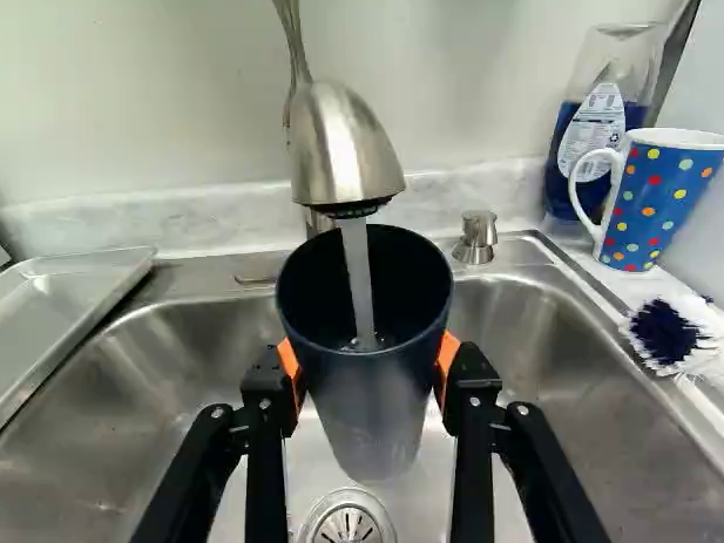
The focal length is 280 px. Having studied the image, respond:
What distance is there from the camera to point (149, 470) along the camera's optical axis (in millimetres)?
323

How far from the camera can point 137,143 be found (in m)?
0.377

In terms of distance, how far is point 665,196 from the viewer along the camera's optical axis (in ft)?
0.800

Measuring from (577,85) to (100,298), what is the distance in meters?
0.615

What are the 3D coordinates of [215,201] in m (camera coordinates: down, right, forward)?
(-0.098, -0.206, 0.399)

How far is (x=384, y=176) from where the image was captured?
11.6 cm

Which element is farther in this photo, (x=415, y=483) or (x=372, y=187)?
(x=415, y=483)

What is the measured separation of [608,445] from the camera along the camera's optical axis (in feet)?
0.687

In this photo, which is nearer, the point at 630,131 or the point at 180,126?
the point at 630,131

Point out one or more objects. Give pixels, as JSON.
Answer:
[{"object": "cup", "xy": [369, 400]}]

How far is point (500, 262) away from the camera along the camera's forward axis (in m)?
0.330

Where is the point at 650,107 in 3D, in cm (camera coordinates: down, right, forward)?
(-18.4, 32.2, 30.0)

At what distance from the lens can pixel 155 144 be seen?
14.91 inches

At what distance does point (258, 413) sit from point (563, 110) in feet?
1.378

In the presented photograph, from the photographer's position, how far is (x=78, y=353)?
10.64 inches

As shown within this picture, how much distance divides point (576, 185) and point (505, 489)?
35.4cm

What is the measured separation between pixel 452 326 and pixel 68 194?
22.54 inches

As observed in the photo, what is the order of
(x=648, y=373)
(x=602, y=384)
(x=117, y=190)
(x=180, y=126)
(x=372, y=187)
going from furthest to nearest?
(x=117, y=190) > (x=180, y=126) > (x=602, y=384) > (x=648, y=373) > (x=372, y=187)
